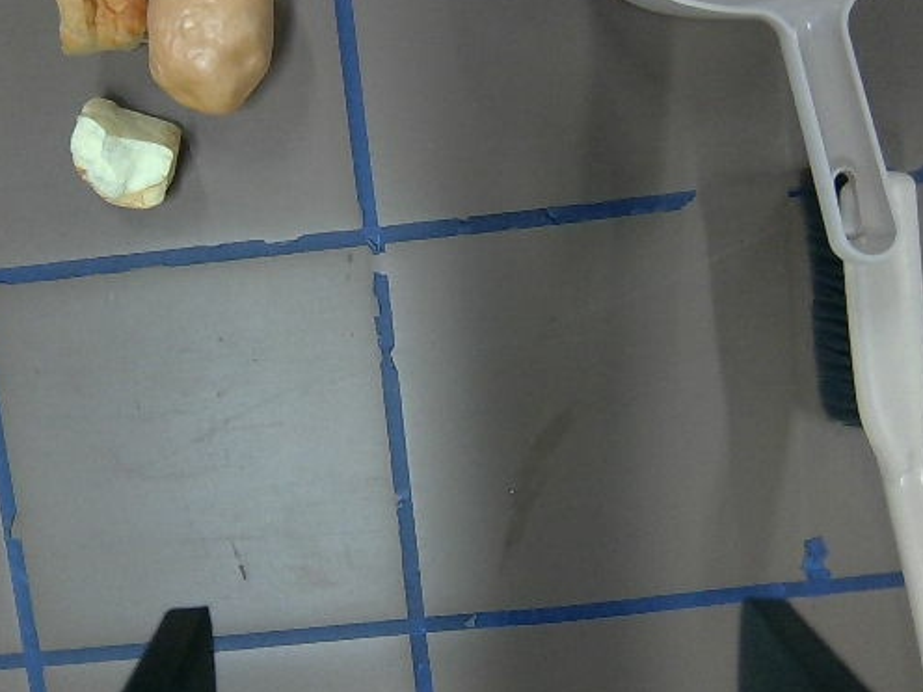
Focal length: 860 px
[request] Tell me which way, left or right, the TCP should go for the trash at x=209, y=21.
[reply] It's left for the trash at x=209, y=21.
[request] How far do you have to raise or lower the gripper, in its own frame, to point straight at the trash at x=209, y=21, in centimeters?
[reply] Shift 17.4 cm up.
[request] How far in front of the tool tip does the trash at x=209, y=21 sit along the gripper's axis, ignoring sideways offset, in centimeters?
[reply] The trash at x=209, y=21 is 29.1 cm ahead.
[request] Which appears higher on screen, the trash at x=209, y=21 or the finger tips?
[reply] The trash at x=209, y=21 is higher in the frame.
